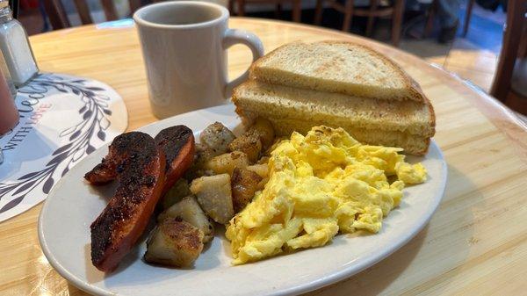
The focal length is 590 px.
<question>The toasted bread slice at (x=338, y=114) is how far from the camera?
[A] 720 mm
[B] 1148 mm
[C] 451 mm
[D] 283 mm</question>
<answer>C</answer>
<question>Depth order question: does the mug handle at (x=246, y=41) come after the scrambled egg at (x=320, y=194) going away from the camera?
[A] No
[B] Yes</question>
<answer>B</answer>
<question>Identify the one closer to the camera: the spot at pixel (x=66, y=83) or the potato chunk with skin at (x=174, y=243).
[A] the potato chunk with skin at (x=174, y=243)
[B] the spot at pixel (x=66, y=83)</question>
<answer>A</answer>
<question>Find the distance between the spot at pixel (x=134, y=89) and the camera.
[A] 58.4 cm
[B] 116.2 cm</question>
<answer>A</answer>
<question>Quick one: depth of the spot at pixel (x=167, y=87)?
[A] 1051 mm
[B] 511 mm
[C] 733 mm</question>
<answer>B</answer>
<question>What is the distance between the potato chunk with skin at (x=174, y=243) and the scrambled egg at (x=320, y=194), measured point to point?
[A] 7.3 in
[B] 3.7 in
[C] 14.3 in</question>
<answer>B</answer>
